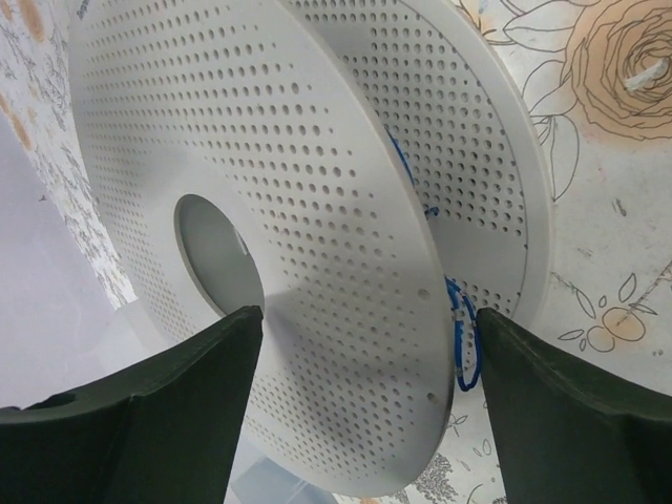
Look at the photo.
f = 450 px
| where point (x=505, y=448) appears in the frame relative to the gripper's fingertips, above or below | Below. |
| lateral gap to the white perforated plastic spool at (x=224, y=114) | Left: 38 millimetres. |
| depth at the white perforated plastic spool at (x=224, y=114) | 120 millimetres. |
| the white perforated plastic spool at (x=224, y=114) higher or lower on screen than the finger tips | Higher. |
